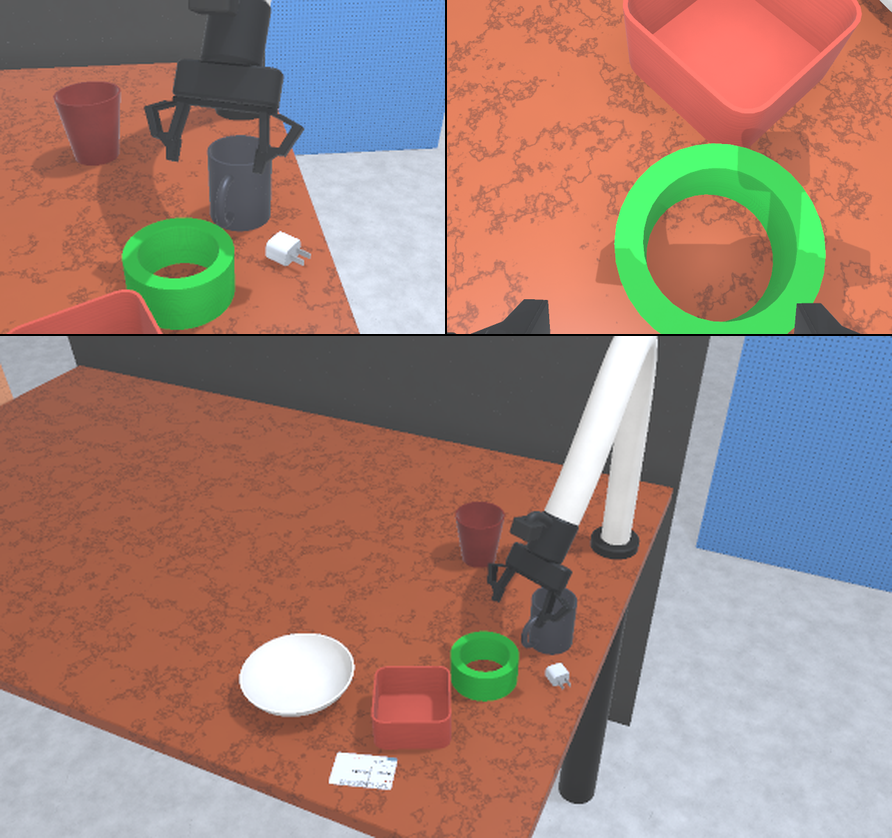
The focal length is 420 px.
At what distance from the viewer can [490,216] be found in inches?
10.21

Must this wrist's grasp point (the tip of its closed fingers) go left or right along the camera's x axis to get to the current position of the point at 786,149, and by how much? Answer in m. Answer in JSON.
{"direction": "right", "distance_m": 0.076}

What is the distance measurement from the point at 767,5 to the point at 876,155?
0.132 m

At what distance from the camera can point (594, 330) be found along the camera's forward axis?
0.779 ft

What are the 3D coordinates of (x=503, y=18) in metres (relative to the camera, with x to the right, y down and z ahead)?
(-0.123, -0.110, 0.312)

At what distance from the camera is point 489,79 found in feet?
0.963

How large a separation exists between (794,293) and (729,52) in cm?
17.4

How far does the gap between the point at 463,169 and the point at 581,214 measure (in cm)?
8.2

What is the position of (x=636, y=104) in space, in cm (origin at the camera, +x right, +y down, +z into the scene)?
(-2.3, -4.3, 28.8)

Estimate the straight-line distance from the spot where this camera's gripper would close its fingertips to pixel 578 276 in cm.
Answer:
13.3

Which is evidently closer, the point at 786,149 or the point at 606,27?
the point at 786,149

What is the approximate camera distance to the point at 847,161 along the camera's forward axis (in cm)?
27.6

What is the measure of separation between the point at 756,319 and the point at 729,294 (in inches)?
1.98

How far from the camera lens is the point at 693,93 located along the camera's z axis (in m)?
0.247

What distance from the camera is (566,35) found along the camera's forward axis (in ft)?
1.009

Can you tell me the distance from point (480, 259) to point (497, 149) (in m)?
0.071

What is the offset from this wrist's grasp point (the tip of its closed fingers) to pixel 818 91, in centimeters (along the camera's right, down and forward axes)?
(10.3, -9.9, 16.7)

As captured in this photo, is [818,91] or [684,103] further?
[818,91]

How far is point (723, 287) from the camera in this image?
0.247 metres

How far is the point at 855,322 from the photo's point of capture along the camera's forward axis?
0.792ft

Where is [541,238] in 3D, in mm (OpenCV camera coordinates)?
(-77, 43, 255)

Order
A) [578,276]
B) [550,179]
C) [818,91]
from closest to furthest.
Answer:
[578,276], [550,179], [818,91]

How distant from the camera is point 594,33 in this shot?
1.012 feet

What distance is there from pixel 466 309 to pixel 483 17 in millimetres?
205

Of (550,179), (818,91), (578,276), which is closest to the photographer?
(578,276)
